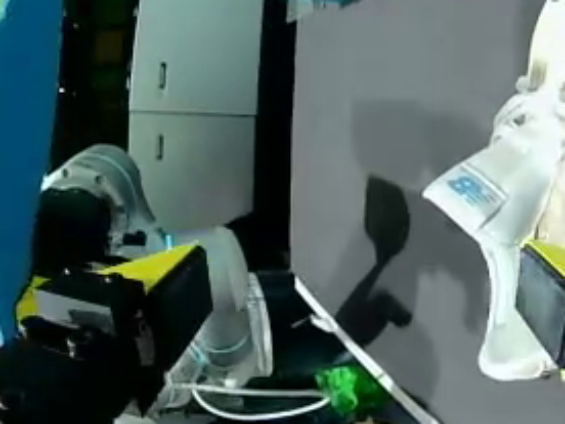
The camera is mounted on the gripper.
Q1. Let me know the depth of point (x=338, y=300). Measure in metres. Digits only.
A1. 0.85

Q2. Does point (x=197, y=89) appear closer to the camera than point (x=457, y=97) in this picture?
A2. no

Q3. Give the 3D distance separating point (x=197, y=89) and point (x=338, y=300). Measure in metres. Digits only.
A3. 1.99

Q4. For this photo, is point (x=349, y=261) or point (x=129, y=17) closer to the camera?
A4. point (x=349, y=261)

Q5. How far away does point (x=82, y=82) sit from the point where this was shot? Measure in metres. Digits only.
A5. 2.43

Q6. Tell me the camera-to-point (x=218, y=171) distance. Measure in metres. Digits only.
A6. 2.68

